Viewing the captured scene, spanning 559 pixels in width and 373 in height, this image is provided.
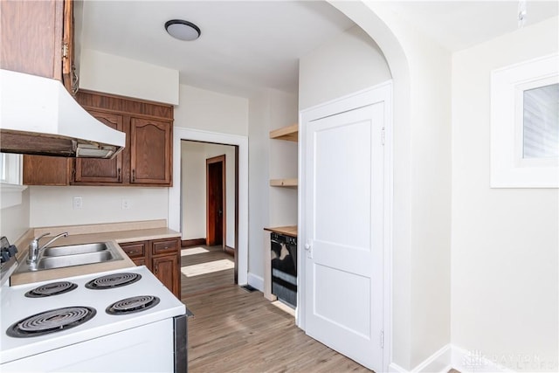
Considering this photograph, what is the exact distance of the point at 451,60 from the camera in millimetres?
2271

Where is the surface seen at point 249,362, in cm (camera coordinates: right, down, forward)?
(-23, 136, 228)

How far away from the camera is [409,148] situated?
1918mm

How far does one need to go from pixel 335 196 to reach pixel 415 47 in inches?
47.2

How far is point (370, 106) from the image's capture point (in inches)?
85.2

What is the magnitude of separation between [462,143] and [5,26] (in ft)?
8.37

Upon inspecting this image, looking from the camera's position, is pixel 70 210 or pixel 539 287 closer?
pixel 539 287

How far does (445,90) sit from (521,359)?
191 centimetres

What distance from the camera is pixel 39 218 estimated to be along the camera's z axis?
9.21 feet

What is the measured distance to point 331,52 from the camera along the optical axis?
2.48m

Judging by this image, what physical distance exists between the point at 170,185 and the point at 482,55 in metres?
3.04

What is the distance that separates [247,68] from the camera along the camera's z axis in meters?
3.09

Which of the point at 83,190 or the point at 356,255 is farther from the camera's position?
the point at 83,190

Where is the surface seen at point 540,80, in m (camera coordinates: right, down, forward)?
(1.67, -0.68, 1.88)

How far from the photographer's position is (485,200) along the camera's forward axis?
2.11 metres

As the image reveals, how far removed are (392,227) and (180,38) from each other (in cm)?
225

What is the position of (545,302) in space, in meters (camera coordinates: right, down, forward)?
(1.67, 0.73, 1.85)

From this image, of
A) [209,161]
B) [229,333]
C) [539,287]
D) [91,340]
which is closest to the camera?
[91,340]

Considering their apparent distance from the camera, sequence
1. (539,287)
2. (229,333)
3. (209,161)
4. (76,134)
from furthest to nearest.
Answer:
(209,161), (229,333), (539,287), (76,134)

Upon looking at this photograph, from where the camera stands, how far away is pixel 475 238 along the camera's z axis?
85.0 inches

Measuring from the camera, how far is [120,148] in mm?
1271

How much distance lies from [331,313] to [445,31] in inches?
90.1
